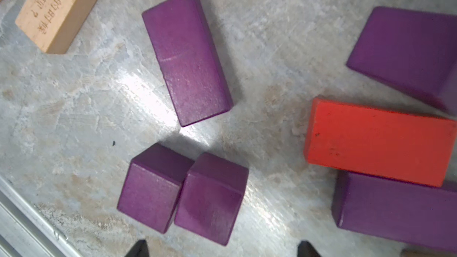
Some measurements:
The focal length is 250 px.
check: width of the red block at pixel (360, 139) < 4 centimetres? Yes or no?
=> yes
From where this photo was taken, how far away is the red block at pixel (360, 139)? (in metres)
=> 0.112
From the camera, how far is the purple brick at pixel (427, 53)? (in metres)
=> 0.099
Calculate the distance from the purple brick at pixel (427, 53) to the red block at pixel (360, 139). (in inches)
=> 1.6
